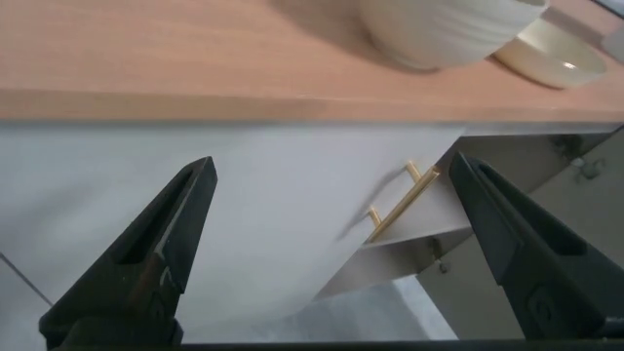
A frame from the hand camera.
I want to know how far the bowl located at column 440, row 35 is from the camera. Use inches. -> Roughly 8.2 in.
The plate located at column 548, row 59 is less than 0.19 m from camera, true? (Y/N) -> N.
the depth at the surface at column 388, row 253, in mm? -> It's 923 mm away.
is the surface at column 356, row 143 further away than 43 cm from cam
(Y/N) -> N.
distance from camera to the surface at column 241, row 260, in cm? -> It's 37.6 cm away.
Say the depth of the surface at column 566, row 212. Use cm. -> Close to 57.5 cm.
